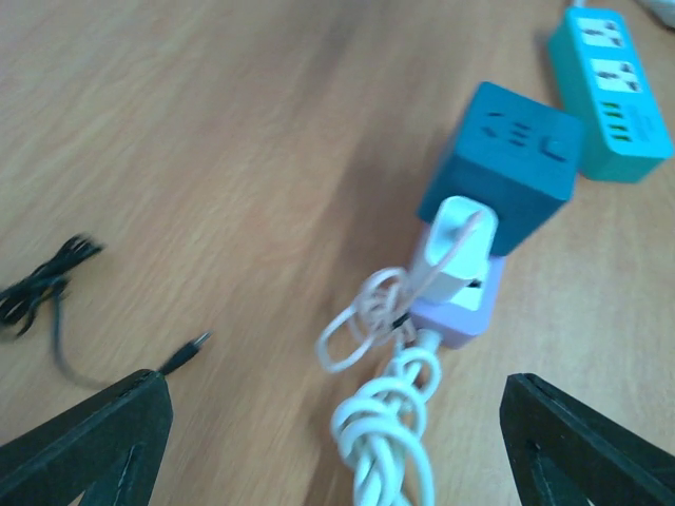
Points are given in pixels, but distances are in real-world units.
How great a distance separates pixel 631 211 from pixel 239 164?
28.7 centimetres

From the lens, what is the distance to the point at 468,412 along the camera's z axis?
0.762ft

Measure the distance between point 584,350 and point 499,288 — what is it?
0.06 m

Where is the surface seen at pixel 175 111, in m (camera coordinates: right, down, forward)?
(-0.121, -0.106, 0.314)

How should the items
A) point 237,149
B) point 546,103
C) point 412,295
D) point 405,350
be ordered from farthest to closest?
1. point 546,103
2. point 237,149
3. point 405,350
4. point 412,295

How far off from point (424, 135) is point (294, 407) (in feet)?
0.71

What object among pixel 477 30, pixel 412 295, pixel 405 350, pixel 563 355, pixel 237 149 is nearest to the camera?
pixel 412 295

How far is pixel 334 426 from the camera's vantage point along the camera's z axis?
0.664ft

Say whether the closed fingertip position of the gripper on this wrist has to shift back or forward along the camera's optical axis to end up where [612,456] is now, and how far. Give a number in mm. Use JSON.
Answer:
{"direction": "back", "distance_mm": 33}

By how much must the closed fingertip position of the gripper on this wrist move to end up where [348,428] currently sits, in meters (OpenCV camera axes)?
(0.006, 0.051, 0.100)

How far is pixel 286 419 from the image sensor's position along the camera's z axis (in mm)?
225

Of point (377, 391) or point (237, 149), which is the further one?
point (237, 149)

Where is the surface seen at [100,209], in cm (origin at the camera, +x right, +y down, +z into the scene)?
(-15.6, -2.7, 27.4)

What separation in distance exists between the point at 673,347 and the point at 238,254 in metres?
0.28

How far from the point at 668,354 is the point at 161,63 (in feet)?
1.37

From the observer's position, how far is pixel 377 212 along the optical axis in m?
0.29

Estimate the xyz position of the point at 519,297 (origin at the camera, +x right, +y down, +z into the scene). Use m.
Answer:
(0.119, 0.031, 0.264)

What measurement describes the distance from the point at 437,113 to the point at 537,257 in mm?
137

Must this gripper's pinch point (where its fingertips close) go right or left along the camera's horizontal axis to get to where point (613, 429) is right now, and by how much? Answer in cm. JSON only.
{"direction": "right", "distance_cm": 4.5}

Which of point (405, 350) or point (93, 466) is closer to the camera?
point (93, 466)

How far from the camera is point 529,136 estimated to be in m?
0.20

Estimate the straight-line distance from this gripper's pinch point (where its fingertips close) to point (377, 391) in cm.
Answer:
11.5

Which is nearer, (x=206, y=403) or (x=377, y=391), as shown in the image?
(x=377, y=391)

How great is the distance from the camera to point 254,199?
28.4 centimetres

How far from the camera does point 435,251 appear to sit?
7.60 inches

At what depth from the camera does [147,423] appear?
0.09 metres

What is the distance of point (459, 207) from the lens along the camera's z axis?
0.667 feet
